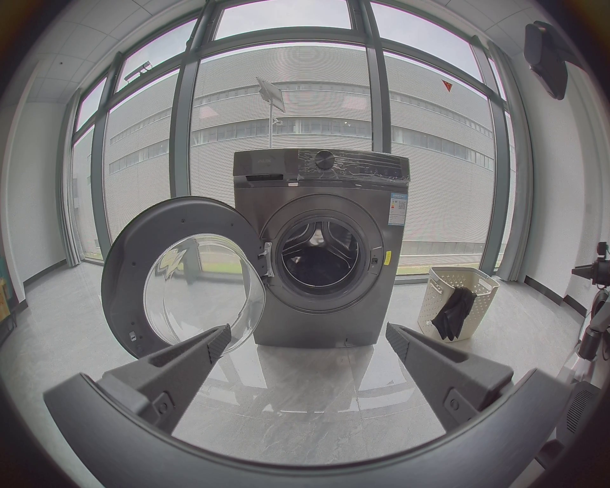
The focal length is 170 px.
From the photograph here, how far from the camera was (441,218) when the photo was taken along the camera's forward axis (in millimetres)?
1155

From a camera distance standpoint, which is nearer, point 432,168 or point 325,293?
point 325,293

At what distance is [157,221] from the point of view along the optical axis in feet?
0.822

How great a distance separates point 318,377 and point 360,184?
0.759m

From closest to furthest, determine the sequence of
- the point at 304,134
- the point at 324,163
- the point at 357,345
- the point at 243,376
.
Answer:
the point at 324,163, the point at 243,376, the point at 357,345, the point at 304,134

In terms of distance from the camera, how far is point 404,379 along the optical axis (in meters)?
0.507

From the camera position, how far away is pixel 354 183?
0.489 m

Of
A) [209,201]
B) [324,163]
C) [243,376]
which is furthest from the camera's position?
[243,376]

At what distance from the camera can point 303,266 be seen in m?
0.777

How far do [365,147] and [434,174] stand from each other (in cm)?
62.1

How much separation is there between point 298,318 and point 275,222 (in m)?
0.402

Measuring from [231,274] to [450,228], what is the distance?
67.09 inches

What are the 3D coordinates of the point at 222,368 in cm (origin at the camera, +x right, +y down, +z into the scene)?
(-36.1, 55.2, 57.1)

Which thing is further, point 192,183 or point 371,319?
point 192,183

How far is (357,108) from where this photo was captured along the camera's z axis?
94.4 cm

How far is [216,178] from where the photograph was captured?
3.661 feet

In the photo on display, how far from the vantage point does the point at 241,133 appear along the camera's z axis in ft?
3.355

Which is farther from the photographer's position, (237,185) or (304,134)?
(304,134)

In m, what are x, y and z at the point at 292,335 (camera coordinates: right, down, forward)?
(-0.054, 0.410, 0.678)

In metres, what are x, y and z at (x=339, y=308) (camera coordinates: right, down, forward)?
(0.142, 0.260, 0.631)

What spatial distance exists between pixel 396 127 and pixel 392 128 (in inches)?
1.36

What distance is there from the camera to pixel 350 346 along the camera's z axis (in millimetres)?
703

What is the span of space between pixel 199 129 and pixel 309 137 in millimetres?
885
